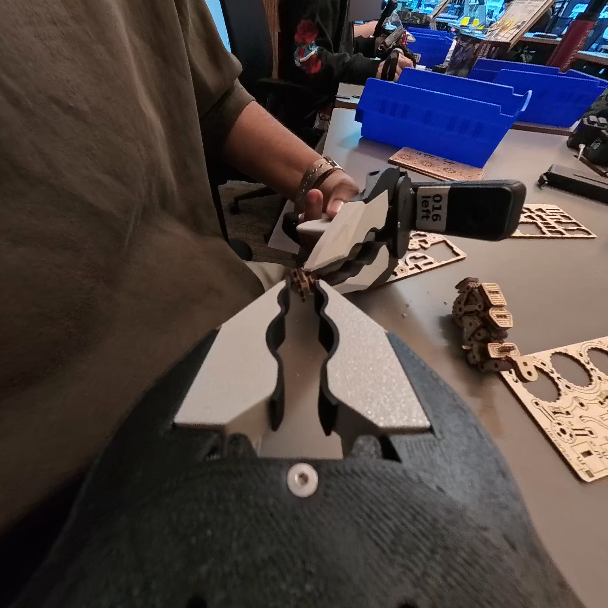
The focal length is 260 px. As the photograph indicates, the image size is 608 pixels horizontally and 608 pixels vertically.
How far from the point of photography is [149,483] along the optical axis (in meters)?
0.05

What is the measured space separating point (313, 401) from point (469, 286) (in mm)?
176

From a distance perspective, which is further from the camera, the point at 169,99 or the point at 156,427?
the point at 169,99

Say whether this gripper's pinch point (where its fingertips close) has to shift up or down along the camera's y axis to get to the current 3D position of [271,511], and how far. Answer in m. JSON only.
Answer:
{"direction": "down", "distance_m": 0.052}

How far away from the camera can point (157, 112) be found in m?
0.21

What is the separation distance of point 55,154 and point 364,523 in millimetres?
185

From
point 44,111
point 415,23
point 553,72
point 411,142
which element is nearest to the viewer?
point 44,111

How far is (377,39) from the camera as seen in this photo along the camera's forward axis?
1.09 metres

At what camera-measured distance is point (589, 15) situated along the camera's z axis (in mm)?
742

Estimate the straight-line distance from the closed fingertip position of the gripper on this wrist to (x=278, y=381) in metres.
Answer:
0.09

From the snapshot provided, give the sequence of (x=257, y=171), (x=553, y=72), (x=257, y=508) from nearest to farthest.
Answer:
(x=257, y=508)
(x=257, y=171)
(x=553, y=72)

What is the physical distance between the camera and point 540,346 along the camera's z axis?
0.805ft

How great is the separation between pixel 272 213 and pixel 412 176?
1266 mm

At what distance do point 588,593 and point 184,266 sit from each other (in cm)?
34.0

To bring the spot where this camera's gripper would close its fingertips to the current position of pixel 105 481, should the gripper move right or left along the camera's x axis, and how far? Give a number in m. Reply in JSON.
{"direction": "left", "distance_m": 0.041}

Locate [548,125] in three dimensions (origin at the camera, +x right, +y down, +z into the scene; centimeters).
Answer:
(70.9, -51.6, 73.9)

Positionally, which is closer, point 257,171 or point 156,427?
point 156,427

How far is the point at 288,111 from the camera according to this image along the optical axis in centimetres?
106.9

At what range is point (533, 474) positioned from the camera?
0.578 feet

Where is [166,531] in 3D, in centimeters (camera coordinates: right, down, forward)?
(-2.3, 3.9, 4.3)

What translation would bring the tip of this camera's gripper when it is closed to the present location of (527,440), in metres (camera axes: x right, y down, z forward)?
(0.167, 0.116, 0.038)

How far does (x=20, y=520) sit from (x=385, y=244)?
25.8 centimetres

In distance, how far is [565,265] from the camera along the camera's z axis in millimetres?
331

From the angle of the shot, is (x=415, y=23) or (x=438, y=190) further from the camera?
(x=415, y=23)

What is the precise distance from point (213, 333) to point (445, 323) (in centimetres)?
24.0

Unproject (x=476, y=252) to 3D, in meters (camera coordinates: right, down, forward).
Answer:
(0.228, -0.068, 0.336)

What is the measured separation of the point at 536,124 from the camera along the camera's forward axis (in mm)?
734
